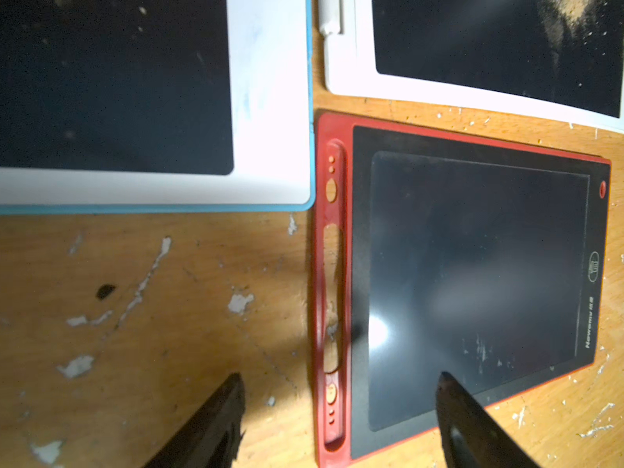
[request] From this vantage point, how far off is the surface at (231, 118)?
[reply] 3.6in.
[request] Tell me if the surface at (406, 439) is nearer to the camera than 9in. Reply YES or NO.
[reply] YES.
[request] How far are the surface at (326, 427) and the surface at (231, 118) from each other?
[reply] 4.9in.
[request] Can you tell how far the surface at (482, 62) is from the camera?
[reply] 5.0in.
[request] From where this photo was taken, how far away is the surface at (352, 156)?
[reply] 4.3in.
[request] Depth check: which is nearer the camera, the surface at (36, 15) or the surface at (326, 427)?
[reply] The surface at (36, 15).
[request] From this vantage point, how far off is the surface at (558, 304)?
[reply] 6.5in.
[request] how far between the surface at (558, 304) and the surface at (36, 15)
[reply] 10.8in.
